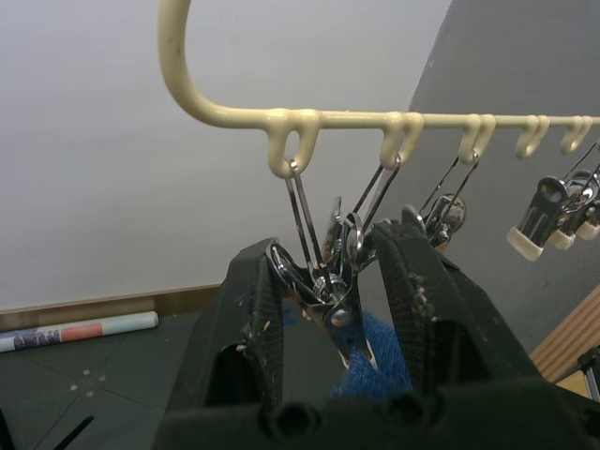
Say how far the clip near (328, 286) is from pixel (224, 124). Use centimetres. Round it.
about 5 centimeters
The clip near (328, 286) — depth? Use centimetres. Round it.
about 10 centimeters
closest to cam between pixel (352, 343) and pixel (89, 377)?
pixel (352, 343)
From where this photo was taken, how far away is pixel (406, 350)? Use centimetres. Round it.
about 8 centimeters
